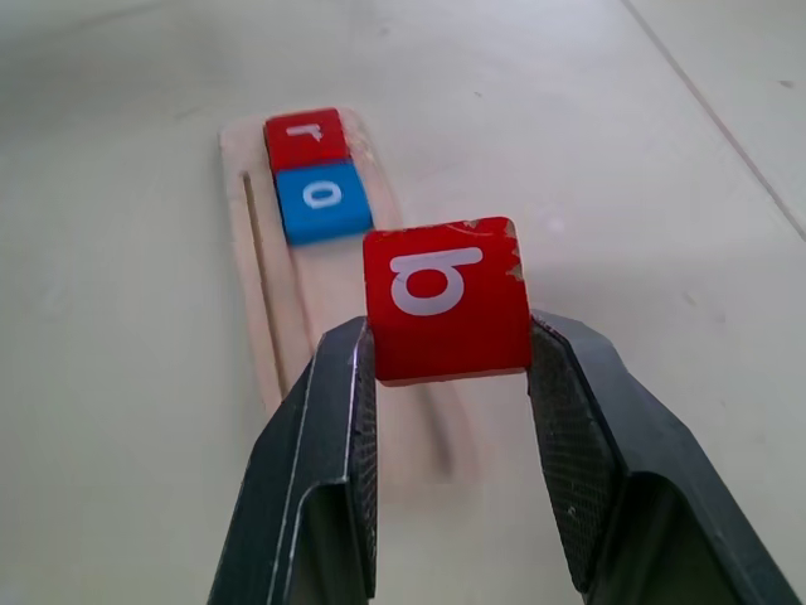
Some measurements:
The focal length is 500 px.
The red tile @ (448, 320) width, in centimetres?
3.0 cm
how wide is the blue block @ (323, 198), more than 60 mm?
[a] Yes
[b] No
b
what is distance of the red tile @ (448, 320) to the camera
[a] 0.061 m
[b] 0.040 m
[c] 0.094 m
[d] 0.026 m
c
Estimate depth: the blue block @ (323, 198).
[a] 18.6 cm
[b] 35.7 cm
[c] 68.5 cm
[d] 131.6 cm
a
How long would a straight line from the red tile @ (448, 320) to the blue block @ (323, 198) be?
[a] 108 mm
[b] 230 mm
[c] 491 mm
a
